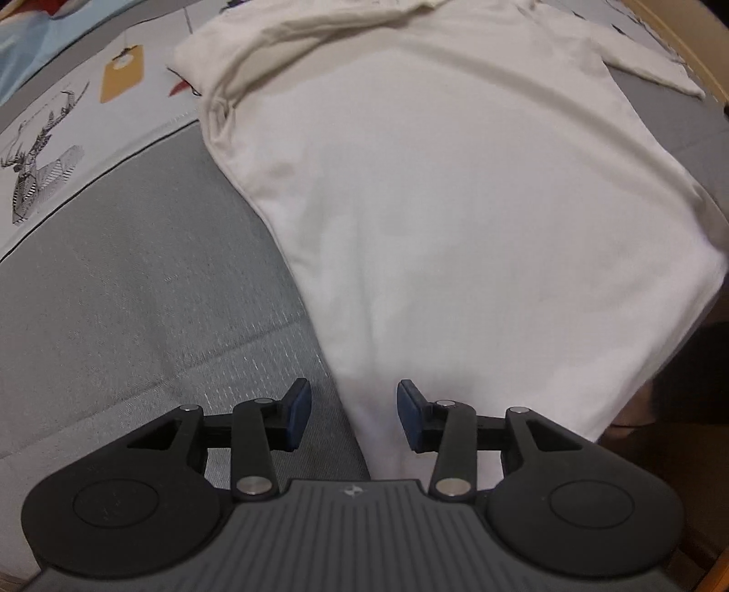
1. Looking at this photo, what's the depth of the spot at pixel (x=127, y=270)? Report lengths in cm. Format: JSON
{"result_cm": 22.0}
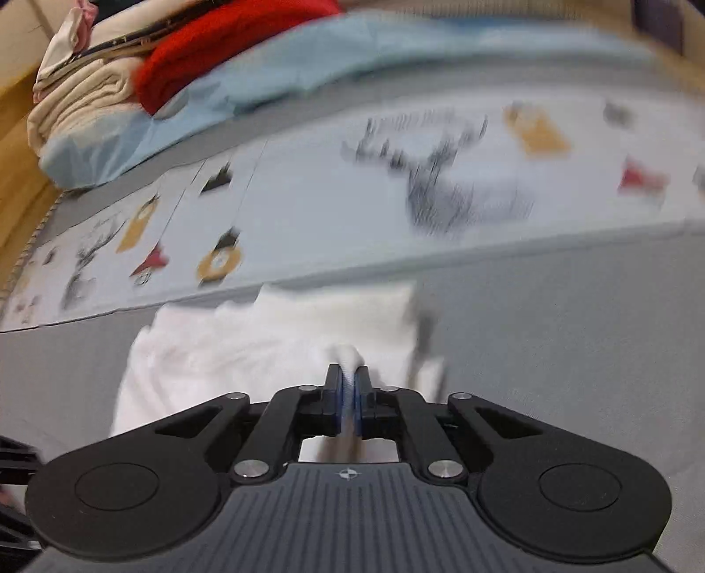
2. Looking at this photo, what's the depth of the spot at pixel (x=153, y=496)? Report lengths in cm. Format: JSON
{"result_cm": 4.3}
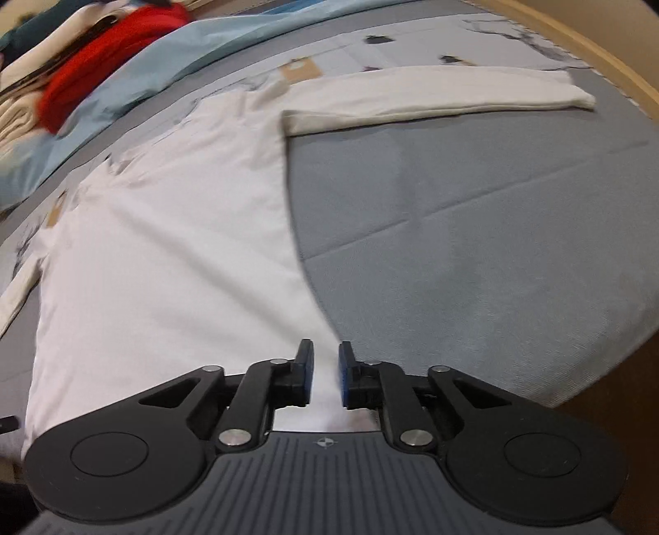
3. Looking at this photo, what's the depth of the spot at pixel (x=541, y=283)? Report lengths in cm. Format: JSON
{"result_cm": 20.4}
